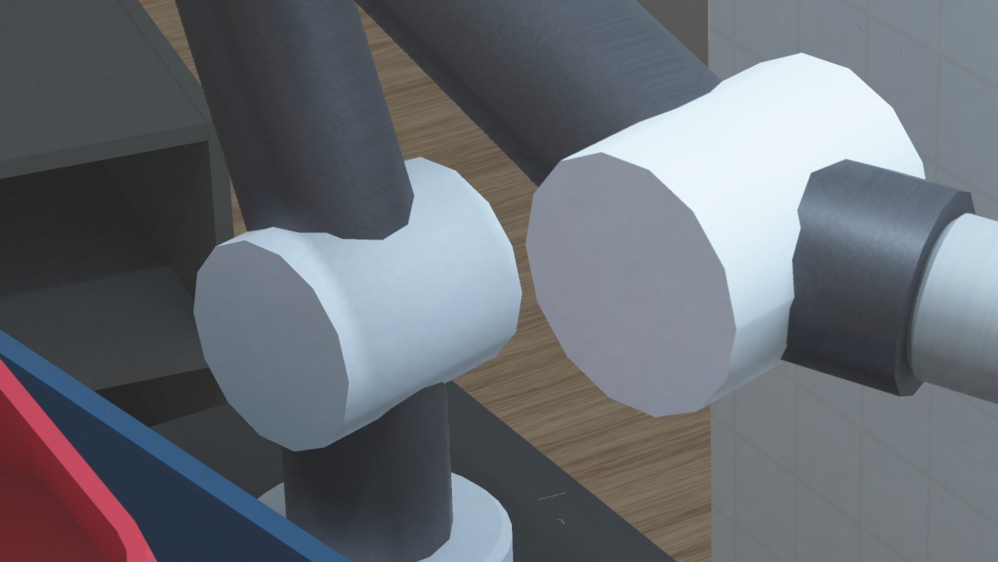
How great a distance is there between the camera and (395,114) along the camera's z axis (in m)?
3.84

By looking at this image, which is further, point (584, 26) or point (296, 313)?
point (296, 313)

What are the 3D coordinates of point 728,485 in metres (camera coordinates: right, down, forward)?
(0.114, 0.101, 1.908)

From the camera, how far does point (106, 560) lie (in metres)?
1.25

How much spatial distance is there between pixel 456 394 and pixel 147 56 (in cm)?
55.7

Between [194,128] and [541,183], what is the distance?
35.86 inches

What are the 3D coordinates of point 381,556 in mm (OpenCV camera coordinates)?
(-47, 110, 1533)

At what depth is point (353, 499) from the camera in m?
1.52

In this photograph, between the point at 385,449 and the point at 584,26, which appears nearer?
the point at 584,26

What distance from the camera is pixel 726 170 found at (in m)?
1.18

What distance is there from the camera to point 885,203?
3.866ft

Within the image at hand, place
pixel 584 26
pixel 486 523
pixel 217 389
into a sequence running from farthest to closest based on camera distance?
pixel 217 389
pixel 486 523
pixel 584 26

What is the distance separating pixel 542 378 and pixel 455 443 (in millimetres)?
1665

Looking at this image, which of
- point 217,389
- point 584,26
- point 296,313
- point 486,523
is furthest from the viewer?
point 217,389

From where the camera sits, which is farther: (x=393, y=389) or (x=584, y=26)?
(x=393, y=389)

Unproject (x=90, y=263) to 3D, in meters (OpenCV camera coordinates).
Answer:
(-0.245, -0.010, 2.309)

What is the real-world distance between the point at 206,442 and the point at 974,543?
34.6 cm

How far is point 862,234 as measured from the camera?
117.3 centimetres

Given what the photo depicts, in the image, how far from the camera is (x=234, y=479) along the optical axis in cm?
167.2

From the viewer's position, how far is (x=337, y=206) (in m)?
1.47

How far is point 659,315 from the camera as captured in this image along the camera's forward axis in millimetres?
1186

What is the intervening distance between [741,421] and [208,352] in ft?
1.42
